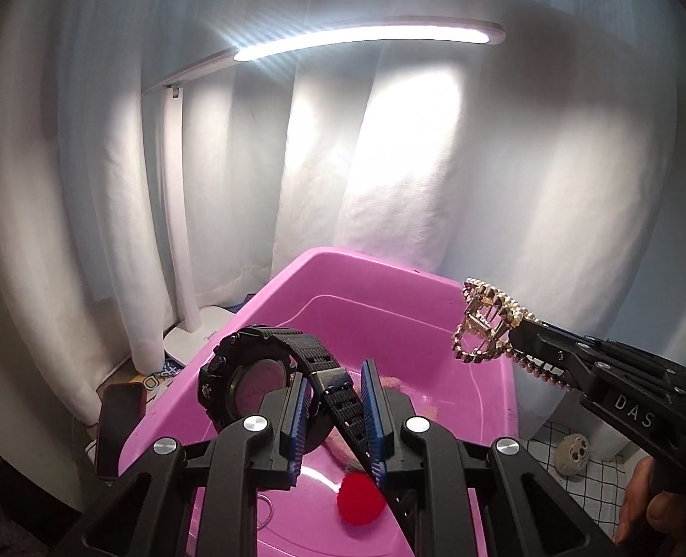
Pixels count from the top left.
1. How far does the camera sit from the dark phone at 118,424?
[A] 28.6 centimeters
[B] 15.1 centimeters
[A]
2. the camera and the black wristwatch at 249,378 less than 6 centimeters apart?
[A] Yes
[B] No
[B]
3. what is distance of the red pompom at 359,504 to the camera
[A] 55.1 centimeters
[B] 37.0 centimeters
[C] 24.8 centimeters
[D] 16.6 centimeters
[C]
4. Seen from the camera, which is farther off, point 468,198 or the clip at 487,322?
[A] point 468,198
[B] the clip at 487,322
[A]
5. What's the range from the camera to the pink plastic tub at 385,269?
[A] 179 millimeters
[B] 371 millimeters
[B]
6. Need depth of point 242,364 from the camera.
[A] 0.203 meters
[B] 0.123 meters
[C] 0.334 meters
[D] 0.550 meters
[B]
